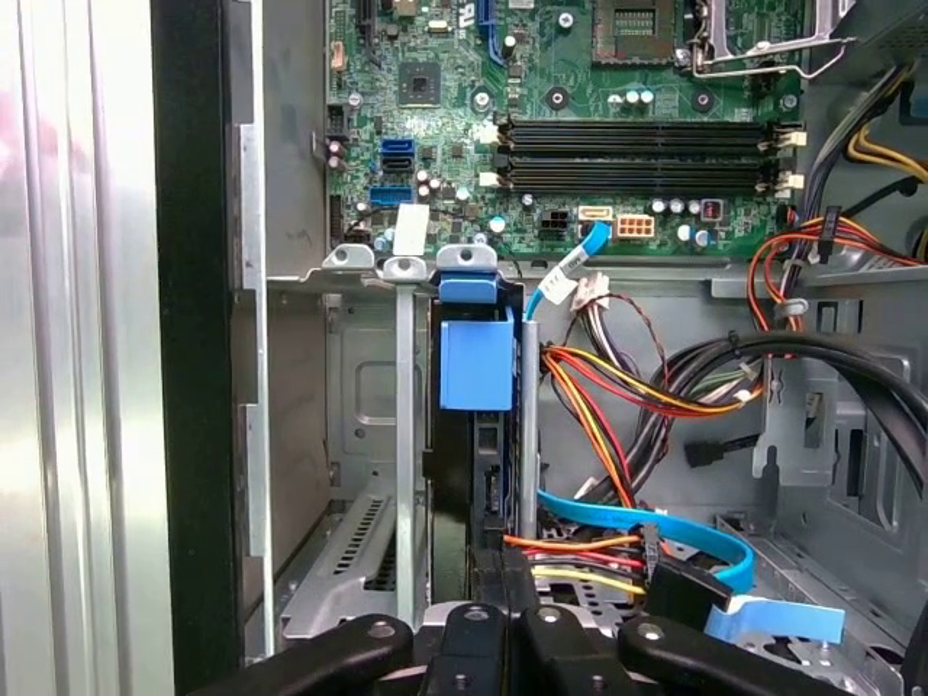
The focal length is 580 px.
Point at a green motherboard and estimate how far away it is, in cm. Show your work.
Position in the image: (429, 76)
Endpoints: (328, 129), (776, 129)
Span in the image = 776 - 328 = 448 px
Real span ≈ 22.7 cm
Distance = focal length × real span / span in the image = 580 × 22.7 / 448 = 29.4 cm
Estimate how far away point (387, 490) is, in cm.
32.4
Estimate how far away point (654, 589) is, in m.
0.130
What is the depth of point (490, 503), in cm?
17.6
